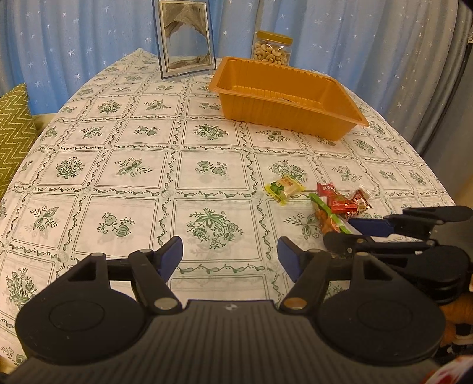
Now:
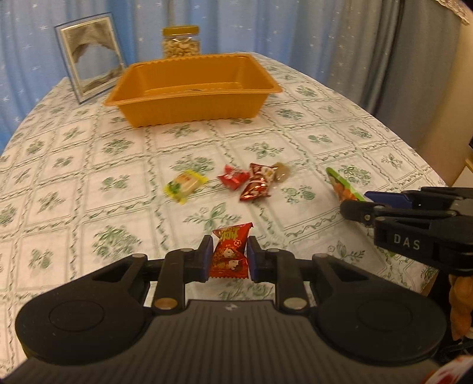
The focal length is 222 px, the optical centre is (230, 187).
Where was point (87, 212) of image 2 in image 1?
[180, 189]
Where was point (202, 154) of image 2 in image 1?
[295, 163]
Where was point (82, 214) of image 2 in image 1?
[175, 190]
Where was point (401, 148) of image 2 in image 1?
[446, 200]
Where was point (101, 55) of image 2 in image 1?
[194, 37]
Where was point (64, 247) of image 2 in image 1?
[150, 219]
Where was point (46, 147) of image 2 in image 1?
[123, 111]
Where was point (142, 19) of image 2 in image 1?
[230, 14]
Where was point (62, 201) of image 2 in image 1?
[147, 170]
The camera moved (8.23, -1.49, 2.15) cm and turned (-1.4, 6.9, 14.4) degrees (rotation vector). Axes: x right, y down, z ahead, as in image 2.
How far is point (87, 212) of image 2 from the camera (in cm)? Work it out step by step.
Match in image 1: (180, 189)
Lens distortion: too large to triangulate
Depth by eye ≈ 21.6 cm
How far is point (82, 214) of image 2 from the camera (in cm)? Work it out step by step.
Match in image 1: (175, 190)
Lens distortion: too large to triangulate
Depth by eye ≈ 21.2 cm
